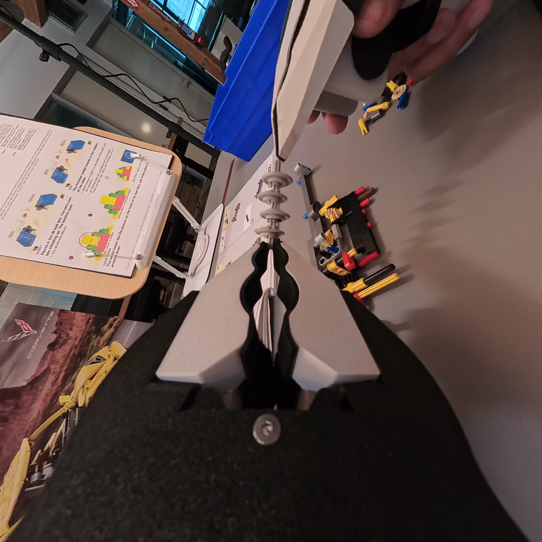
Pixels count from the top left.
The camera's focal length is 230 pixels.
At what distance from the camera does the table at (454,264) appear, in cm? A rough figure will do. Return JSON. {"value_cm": 13}
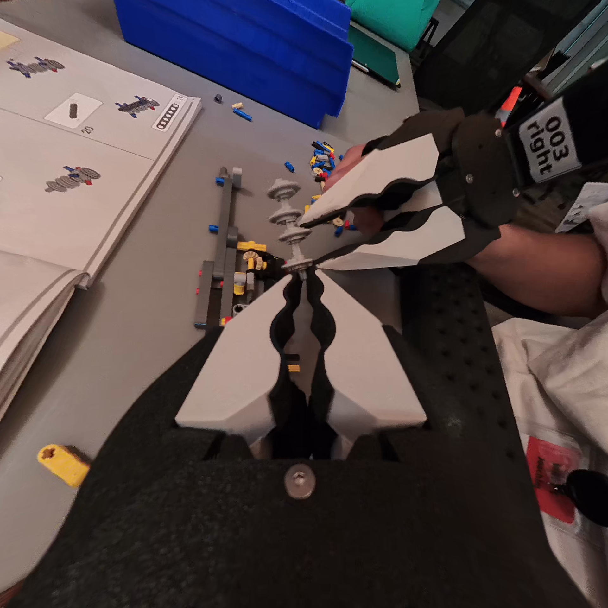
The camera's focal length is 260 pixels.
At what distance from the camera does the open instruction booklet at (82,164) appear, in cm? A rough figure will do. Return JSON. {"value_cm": 20}
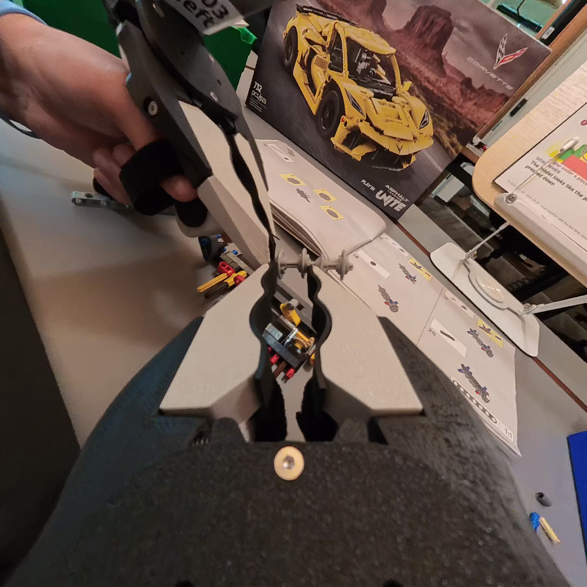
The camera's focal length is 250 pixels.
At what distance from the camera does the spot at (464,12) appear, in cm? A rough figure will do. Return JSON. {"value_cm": 31}
